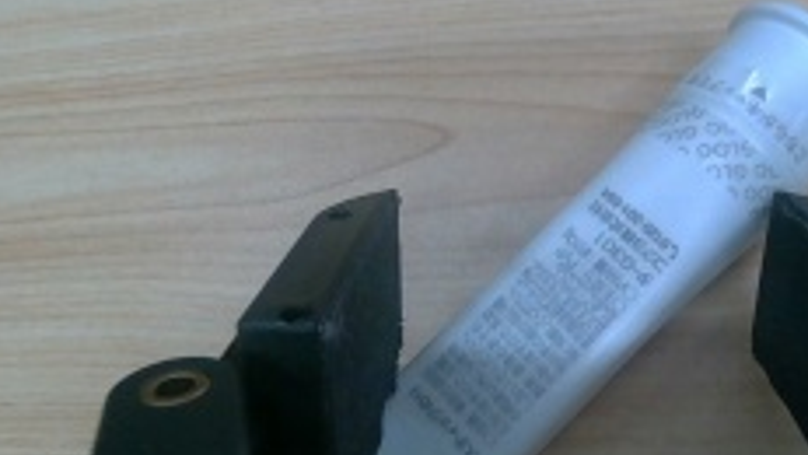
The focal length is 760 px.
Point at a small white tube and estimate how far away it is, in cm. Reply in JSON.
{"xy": [767, 110], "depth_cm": 11.1}
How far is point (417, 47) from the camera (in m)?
0.143
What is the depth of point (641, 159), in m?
0.114
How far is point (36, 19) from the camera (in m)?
0.163
